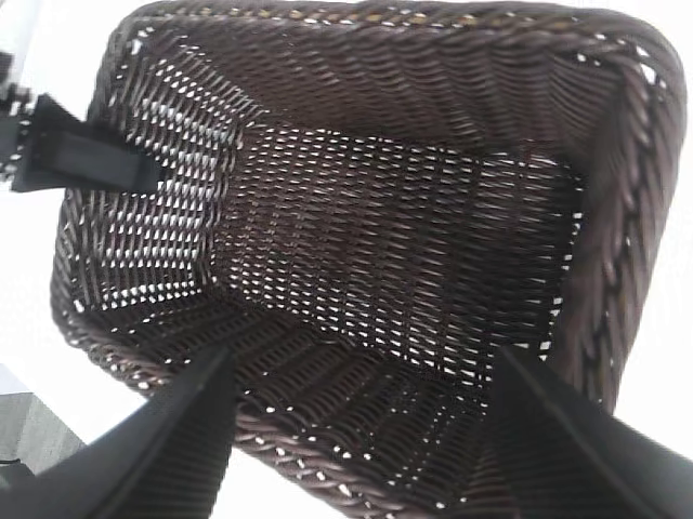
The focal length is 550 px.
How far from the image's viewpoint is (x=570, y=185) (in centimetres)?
31.0

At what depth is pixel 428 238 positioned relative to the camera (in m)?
0.345

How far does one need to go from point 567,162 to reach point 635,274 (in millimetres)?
138

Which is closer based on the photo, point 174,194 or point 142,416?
point 142,416

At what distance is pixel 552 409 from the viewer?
0.297 ft

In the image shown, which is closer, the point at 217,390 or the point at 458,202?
the point at 217,390

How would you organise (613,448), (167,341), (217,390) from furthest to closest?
1. (167,341)
2. (217,390)
3. (613,448)

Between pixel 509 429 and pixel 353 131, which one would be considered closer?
pixel 509 429

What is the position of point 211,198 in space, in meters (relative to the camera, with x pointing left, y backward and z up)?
(0.099, -0.399, 0.035)

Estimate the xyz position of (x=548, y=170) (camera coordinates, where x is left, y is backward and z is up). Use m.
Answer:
(-0.113, -0.317, 0.044)

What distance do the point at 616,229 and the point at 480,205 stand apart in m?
0.148

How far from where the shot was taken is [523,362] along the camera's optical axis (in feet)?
0.352

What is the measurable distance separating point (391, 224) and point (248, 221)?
4.43 inches

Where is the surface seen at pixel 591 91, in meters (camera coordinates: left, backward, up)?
(-0.092, -0.212, 0.059)

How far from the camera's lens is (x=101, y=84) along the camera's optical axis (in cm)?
32.4

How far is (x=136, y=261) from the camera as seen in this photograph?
0.359 meters

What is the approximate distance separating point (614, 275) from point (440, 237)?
0.161 meters

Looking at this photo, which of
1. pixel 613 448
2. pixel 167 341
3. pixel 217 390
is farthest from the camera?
pixel 167 341

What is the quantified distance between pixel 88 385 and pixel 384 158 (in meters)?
0.357

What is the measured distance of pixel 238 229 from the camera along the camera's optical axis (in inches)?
15.97

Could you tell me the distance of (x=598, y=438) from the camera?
0.267 feet

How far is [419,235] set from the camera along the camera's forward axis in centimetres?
34.9
